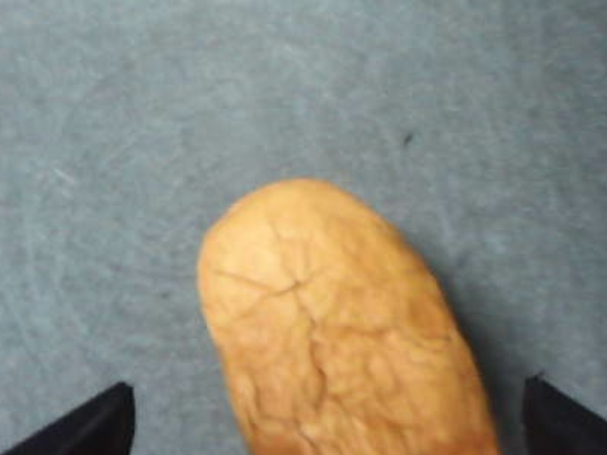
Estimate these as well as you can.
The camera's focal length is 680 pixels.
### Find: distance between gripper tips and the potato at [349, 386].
0.3 in

